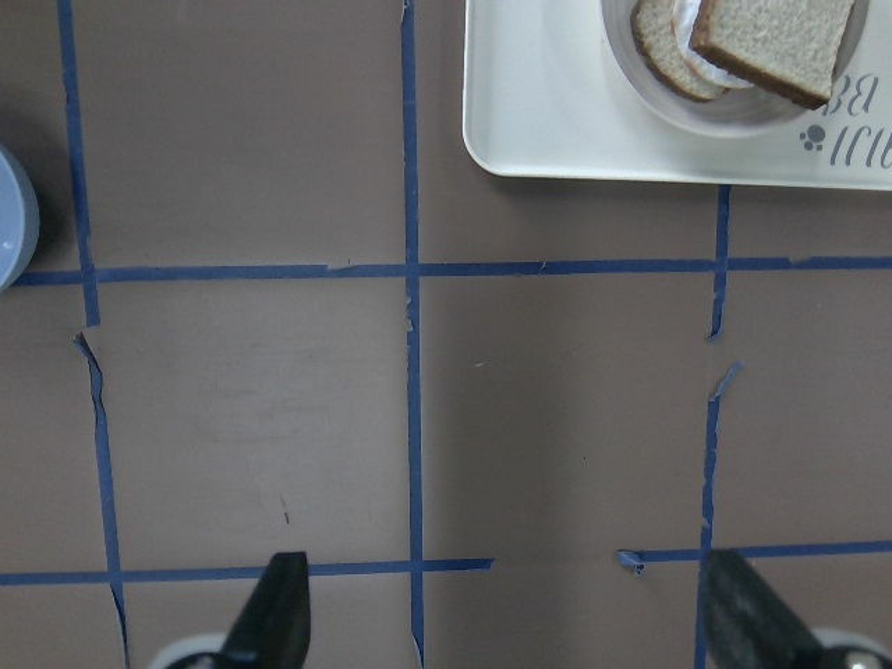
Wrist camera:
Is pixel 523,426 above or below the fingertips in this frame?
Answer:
In the frame, pixel 523,426 is above the fingertips.
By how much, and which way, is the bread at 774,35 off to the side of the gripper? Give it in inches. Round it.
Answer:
Approximately 8 in to the right.
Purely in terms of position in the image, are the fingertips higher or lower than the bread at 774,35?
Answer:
In the image, the fingertips appear lower than the bread at 774,35.
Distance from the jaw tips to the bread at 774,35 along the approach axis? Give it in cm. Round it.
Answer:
30 cm.
